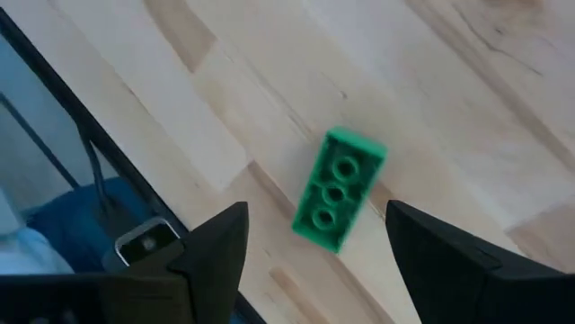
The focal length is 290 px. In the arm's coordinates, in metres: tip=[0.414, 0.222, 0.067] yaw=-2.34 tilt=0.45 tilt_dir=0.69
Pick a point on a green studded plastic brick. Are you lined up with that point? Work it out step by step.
Green studded plastic brick: at (350, 160)
Spot straight below the gripper: (352, 175)
Offset right in the image ≈ -0.002 m
Offset up in the image ≈ 0.008 m
Image right, in the arm's axes = (cos(yaw), sin(yaw)) = (cos(-2.34), sin(-2.34)) = (-0.696, -0.718)
Image up, in the arm's axes = (-sin(yaw), cos(yaw)) = (0.718, -0.696)
Move = offset right · image right + offset up · image up = -0.002 · (-0.696, -0.718) + 0.008 · (0.718, -0.696) = (0.007, -0.004) m
New position = tip + move = (0.414, 0.222) + (0.007, -0.004) = (0.421, 0.218) m
Length of the move = √(0.007² + (-0.004)²) = 0.008 m
Lined up (within 0.02 m)? 0.008 < 0.02, so yes
